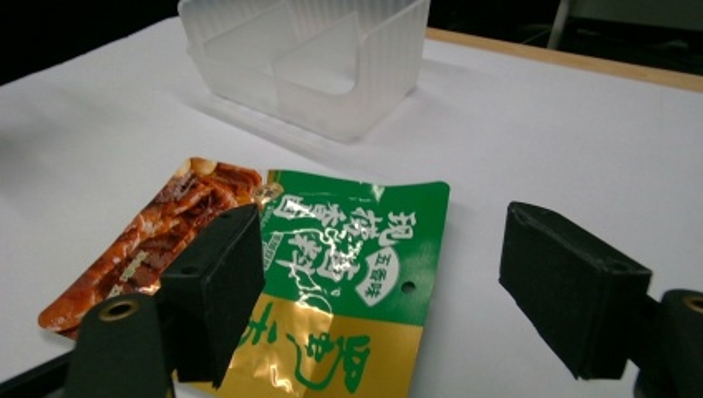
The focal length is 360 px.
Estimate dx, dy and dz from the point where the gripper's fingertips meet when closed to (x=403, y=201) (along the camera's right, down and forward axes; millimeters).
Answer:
(28, -5, 138)

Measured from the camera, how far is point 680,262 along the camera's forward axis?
21.5 centimetres

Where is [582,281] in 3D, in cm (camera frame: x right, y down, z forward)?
(4.4, 1.6, 6.8)

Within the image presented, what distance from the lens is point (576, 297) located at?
0.070 metres

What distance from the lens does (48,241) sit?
0.278 metres

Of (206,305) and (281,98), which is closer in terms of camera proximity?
(206,305)

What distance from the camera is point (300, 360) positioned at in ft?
0.624

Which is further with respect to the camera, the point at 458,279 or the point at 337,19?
the point at 337,19

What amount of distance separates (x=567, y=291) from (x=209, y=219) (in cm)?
23.9

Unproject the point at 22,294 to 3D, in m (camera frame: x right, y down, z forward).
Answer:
(-0.225, 0.066, 0.246)

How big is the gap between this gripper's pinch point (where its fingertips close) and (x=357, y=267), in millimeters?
118

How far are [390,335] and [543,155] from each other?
204mm

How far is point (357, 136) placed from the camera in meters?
0.330

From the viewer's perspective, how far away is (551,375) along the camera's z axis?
0.177 meters

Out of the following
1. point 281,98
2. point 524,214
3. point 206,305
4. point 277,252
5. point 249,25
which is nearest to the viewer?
point 206,305

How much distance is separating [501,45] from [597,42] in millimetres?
1622

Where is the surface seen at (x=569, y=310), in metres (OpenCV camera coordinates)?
(0.044, 0.022, 0.072)

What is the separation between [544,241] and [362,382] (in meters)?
0.130

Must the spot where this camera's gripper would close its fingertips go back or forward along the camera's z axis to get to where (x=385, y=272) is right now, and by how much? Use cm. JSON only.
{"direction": "forward", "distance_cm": 10.2}

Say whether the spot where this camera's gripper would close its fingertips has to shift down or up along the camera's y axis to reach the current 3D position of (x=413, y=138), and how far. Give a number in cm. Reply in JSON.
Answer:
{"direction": "up", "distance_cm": 6.1}

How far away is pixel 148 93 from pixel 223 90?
0.112 meters

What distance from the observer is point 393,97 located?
341mm

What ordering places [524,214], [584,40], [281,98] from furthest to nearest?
1. [584,40]
2. [281,98]
3. [524,214]

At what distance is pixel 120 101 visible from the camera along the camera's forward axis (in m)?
0.423

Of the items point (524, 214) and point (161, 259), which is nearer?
point (524, 214)

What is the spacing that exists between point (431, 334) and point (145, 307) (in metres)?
0.169

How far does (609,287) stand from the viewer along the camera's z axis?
6.3 centimetres
